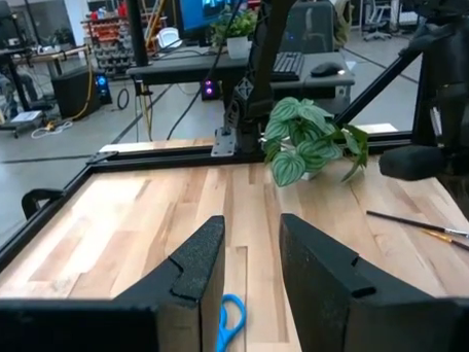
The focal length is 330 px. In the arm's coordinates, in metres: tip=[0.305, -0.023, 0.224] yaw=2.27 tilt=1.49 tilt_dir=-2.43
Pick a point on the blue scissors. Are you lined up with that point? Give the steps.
Blue scissors: at (226, 332)
Going straight down, the gripper lands: below the picture
Offset right in the picture: about -0.031 m
Offset up in the picture: about 0.151 m
Picture right, in the arm's axes = (cos(yaw), sin(yaw)) = (cos(2.27), sin(2.27)) = (-0.644, 0.765)
Picture up, in the arm's axes = (-sin(yaw), cos(yaw)) = (-0.765, -0.644)
Move = offset right * picture right + offset up * picture up = -0.031 * (-0.644, 0.765) + 0.151 * (-0.765, -0.644) = (-0.096, -0.121) m
Goal = tip + move = (0.305, -0.023) + (-0.096, -0.121) = (0.209, -0.144) m
Length of the move = sqrt((-0.096)^2 + (-0.121)^2) = 0.154 m
Lined up (within 0.02 m)? 0.154 >= 0.02, so no
